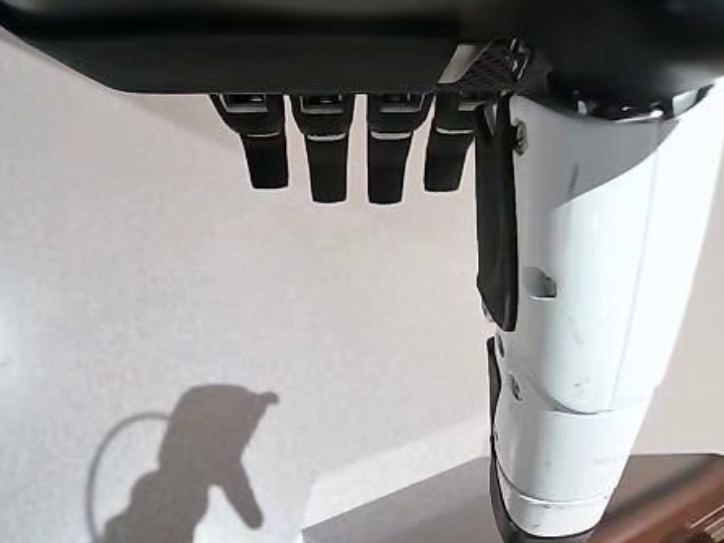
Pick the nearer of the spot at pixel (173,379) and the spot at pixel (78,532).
the spot at pixel (78,532)
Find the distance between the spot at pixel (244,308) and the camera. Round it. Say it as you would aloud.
seventy-three centimetres
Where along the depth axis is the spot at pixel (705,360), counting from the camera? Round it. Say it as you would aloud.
ninety-seven centimetres
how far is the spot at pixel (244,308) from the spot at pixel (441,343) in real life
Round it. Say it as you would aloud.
twenty-nine centimetres
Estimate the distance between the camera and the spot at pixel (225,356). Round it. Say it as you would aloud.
sixty-nine centimetres
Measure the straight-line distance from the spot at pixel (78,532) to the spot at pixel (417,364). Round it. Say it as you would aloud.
forty-five centimetres
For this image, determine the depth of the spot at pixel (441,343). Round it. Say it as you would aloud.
eighty centimetres
